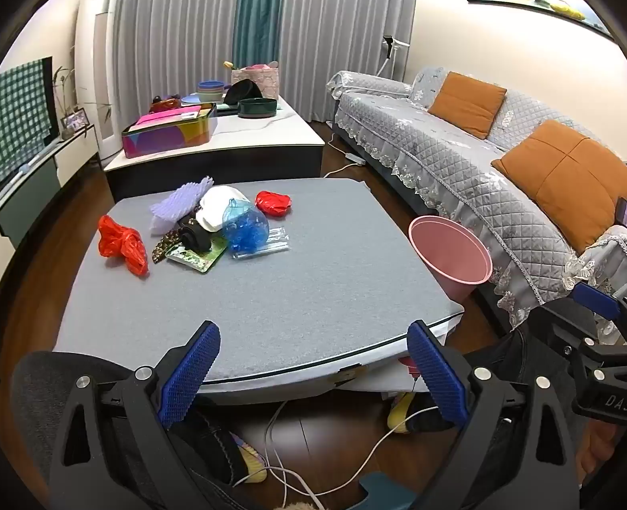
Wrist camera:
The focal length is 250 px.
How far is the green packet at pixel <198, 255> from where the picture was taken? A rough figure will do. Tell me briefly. The distance between the lens and the green packet at pixel <198, 255> is 37 cm.
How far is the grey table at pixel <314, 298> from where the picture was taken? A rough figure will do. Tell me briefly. The distance between the lens and the grey table at pixel <314, 298> is 36 cm.
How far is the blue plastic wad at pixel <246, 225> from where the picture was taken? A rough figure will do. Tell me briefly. The distance between the lens and the blue plastic wad at pixel <246, 225> is 37 cm.
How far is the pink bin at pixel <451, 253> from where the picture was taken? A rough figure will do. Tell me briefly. The distance between the lens and the pink bin at pixel <451, 253> is 66 cm.
